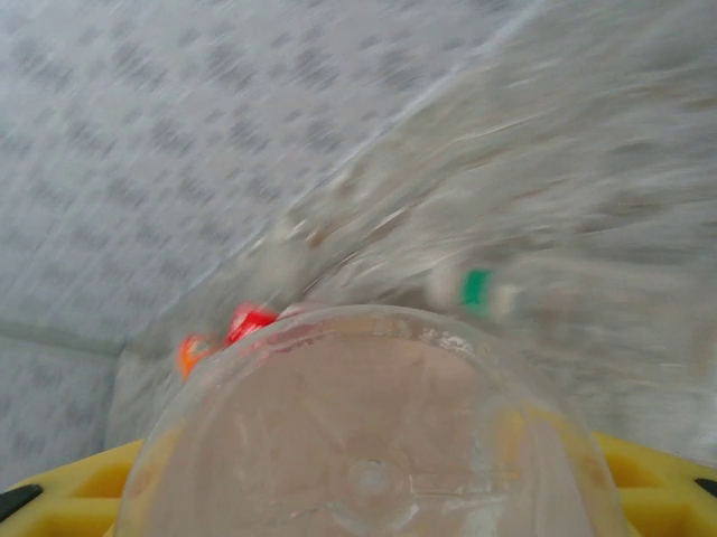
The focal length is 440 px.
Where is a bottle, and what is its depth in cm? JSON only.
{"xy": [639, 318], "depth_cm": 26.0}
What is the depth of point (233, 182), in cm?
56.4
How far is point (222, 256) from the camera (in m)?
0.69
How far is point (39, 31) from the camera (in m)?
0.39
